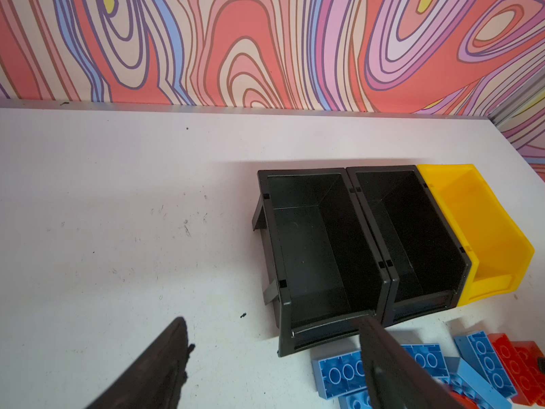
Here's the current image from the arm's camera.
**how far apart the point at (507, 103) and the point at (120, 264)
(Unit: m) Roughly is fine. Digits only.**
0.98

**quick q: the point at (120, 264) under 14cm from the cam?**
No.

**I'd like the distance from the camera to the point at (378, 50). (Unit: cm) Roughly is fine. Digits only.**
44

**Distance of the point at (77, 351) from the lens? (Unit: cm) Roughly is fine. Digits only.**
22

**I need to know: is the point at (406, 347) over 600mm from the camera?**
No.

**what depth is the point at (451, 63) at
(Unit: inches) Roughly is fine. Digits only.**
20

